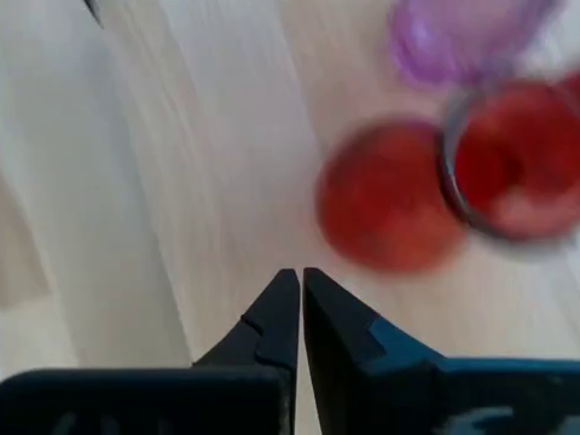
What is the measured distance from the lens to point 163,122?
0.605ft

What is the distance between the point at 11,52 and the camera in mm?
218

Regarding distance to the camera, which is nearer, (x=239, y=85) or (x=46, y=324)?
(x=239, y=85)

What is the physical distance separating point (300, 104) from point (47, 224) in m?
0.158

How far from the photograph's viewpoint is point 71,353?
0.700 ft

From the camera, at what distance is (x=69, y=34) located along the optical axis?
22.3 cm

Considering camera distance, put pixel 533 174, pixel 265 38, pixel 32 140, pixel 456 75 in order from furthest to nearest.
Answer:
1. pixel 32 140
2. pixel 265 38
3. pixel 456 75
4. pixel 533 174

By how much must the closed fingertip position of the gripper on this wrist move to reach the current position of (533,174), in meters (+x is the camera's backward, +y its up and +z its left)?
(-0.029, 0.033, -0.080)

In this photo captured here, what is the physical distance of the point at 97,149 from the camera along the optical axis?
0.222 m

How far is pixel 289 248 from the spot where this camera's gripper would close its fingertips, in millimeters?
81

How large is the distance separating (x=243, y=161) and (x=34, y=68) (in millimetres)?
145

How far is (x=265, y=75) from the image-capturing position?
193 millimetres

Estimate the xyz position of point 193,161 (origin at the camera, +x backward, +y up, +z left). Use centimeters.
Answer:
(-18.6, 2.7, 4.6)

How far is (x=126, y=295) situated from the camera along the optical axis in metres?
0.219

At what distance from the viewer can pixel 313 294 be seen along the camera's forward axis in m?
0.086

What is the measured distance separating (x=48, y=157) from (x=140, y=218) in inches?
2.52

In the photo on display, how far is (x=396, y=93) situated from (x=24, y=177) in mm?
212

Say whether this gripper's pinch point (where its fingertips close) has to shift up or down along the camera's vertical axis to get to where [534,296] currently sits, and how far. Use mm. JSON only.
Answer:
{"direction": "down", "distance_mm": 22}

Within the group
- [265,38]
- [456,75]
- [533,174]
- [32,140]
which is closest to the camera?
[533,174]

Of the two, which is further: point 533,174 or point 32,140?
point 32,140

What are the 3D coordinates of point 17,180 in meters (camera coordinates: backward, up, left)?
(-0.215, 0.021, 0.158)

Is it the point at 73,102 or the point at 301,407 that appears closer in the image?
the point at 301,407

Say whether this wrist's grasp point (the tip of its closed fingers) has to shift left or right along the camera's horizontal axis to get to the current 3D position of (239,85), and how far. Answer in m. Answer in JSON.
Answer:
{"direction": "left", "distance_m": 0.028}

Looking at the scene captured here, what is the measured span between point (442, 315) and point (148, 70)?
0.188 meters

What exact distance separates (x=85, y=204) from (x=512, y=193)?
21.1 cm

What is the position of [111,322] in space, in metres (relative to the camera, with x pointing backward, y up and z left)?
(-0.218, -0.060, 0.102)

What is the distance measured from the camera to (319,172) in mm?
193
